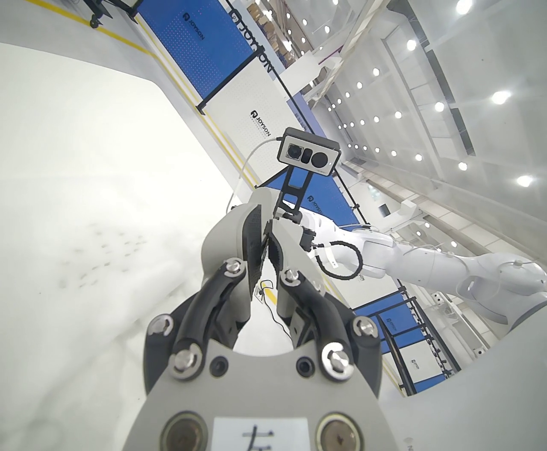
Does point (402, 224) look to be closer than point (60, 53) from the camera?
No

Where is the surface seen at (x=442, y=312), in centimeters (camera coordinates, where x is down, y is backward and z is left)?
(222.5, -495.1, -450.8)

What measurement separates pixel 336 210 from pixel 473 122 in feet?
18.95

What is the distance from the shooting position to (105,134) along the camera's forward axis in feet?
1.08

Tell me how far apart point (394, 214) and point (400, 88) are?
4116 mm

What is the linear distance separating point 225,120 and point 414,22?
7.07 m

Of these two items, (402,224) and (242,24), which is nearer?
(242,24)

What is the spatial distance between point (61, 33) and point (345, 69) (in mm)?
8426

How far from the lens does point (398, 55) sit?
19.484 feet

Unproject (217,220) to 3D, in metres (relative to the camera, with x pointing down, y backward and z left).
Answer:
(-0.014, -0.521, 0.123)

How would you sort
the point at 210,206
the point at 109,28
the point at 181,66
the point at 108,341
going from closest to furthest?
the point at 108,341 → the point at 210,206 → the point at 109,28 → the point at 181,66

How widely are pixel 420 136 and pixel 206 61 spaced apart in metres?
7.36

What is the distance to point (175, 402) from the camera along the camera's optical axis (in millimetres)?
51

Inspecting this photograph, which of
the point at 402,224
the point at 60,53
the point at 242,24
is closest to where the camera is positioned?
the point at 60,53

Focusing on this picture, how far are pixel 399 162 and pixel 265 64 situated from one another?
7.05 meters

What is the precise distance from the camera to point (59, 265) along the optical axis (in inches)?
7.76

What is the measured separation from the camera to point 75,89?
0.31 metres

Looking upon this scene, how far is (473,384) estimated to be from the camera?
282mm

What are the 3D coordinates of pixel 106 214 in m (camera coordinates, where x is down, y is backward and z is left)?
(-0.015, -0.269, 0.216)

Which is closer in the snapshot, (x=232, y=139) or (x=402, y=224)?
(x=232, y=139)

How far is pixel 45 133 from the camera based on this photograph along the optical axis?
0.792 ft

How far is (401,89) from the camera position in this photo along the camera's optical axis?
6337mm

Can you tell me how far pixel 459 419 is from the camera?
0.25 meters
